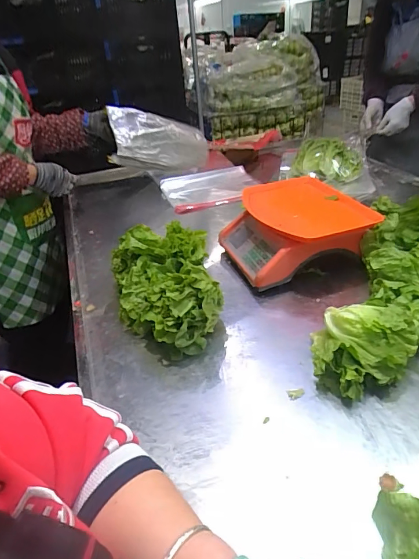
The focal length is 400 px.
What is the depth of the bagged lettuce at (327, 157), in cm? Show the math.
Edges: (295, 154), (363, 165)
Actual span ≈ 23.2 cm
Span in pixels = sqrt((363 - 295)^2 + (165 - 154)^2) = 69 px
Depth = focal length * actual span / span in pixels = 400 * 23.2 / 69 = 134.5 cm
